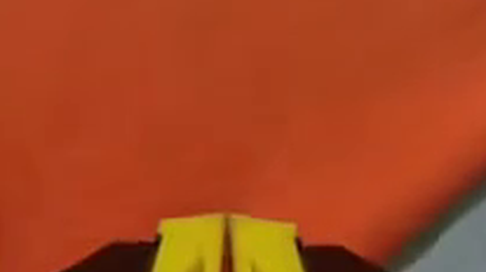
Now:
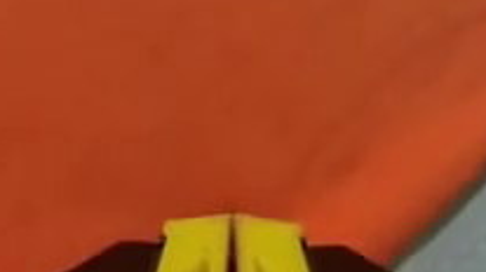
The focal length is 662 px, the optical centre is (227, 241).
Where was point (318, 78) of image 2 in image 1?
[357, 52]
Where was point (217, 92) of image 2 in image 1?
[256, 74]
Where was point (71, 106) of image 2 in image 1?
[121, 97]
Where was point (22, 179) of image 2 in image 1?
[79, 164]
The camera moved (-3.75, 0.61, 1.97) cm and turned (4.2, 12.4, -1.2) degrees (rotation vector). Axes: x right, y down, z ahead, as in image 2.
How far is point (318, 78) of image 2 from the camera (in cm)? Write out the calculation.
Match in image 1: (357, 52)
Lens distortion: too large to triangulate
Estimated depth ≈ 24.5 cm
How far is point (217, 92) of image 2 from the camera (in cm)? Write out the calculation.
Match in image 1: (256, 74)
Lens distortion: small
Corrected for the turn = (256, 74) rotated by (-4.2, -12.4, 1.2) degrees = (115, 122)
Shift in x = 115 − 217 = -102 px
Pixels from centre = 115 − 227 = -112 px
Depth = (focal length × move right − pixels from centre × move ahead) ÷ shift = (662 × (-3.75) − (-112) × 1.97) ÷ (-102) = (-2482.5 − (-220.64)) ÷ (-102) = -2261.86 ÷ (-102) = 22.2 cm
